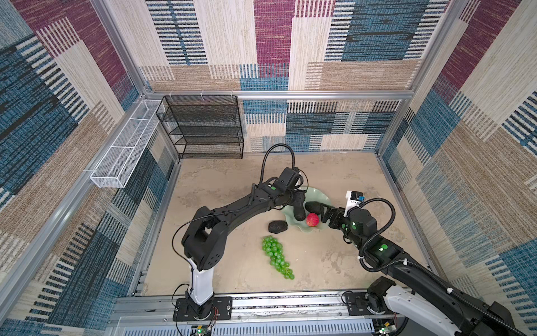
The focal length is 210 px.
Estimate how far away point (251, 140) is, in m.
1.191
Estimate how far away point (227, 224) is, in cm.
50.3
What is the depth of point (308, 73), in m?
0.917
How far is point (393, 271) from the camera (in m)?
0.543
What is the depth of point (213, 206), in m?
1.022
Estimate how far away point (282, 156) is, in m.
1.241
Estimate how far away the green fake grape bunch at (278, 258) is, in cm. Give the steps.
True size ≈ 18.1 cm
Edge pixels: (266, 236), (289, 279)
Apparent size = √((289 − 266)² + (279 − 236)²) = 49 px
Distance from the camera = focal length × true size ÷ apparent size = 210 × 18.1 ÷ 49 = 77.6 cm
